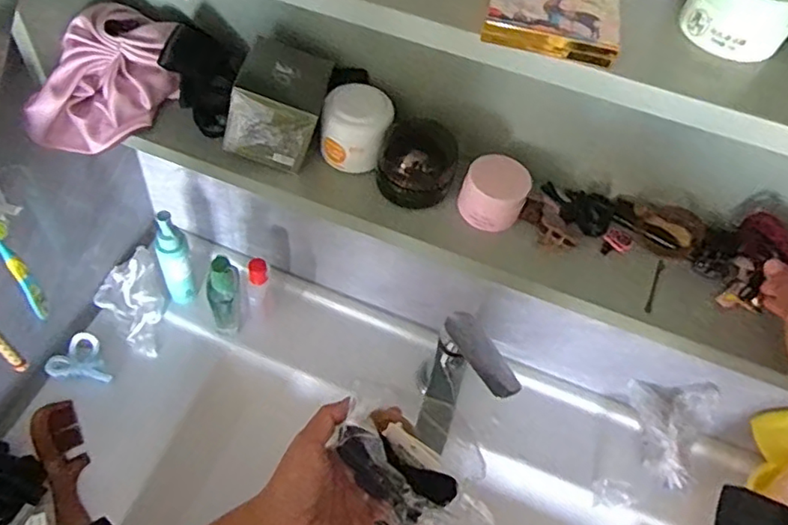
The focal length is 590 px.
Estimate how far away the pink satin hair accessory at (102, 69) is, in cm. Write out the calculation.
Edge pixels: (30, 98), (178, 98)
Real size ≈ 13.0 cm
Apparent size = 178 - 30 = 148 px
Depth = focal length × real size / apparent size = 590 × 13.0 / 148 = 51.8 cm
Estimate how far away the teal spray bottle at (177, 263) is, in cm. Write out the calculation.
Edge pixels: (159, 211), (187, 304)
Real size ≈ 12.4 cm
Apparent size = √((187 - 159)² + (304 - 211)²) = 97 px
Depth = focal length × real size / apparent size = 590 × 12.4 / 97 = 75.4 cm
